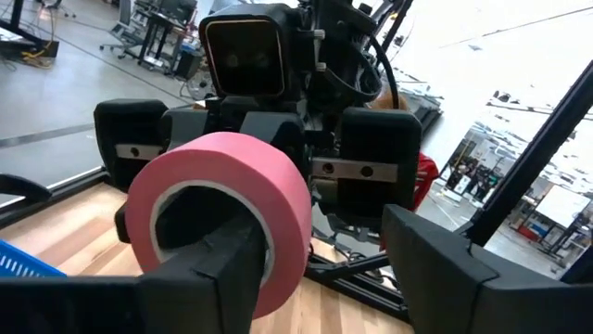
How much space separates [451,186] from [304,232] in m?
5.54

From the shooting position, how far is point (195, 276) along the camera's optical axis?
5.9cm

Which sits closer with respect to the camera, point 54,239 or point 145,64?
point 54,239

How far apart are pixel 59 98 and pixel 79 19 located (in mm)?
3039

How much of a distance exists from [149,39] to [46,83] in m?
1.98

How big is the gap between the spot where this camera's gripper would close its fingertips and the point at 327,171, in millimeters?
54

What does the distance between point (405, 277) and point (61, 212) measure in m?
0.62

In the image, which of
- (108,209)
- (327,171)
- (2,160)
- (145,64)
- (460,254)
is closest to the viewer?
(460,254)

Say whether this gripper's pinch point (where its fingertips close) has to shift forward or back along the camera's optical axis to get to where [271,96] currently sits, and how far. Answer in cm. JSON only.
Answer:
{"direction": "forward", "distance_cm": 7.1}

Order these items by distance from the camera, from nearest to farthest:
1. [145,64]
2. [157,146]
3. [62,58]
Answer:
[157,146] → [62,58] → [145,64]

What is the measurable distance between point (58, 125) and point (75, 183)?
268.3 centimetres

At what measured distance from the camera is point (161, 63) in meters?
4.84

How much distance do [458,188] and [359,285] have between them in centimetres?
489.4

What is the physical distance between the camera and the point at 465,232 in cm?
62.5

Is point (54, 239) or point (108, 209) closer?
point (54, 239)

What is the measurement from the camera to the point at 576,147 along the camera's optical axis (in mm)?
4275

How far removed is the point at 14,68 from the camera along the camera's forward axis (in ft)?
10.62

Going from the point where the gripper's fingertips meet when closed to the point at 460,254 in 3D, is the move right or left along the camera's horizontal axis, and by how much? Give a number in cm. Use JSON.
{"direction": "right", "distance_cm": 2.7}

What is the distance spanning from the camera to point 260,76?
6.91 inches

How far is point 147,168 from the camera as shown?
9.8 centimetres

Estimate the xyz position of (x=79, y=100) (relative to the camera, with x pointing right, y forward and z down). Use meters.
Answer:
(-2.410, 3.260, -0.760)

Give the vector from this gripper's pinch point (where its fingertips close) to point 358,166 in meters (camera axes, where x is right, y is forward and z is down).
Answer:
(0.021, 0.046, -0.021)

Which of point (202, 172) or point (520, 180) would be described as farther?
point (520, 180)

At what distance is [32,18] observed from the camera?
13.779 ft

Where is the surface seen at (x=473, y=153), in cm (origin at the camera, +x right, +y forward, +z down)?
(283.0, 481.7, -26.5)

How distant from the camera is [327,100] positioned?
237 mm

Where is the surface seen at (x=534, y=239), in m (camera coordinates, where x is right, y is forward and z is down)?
(3.598, 4.536, 1.067)
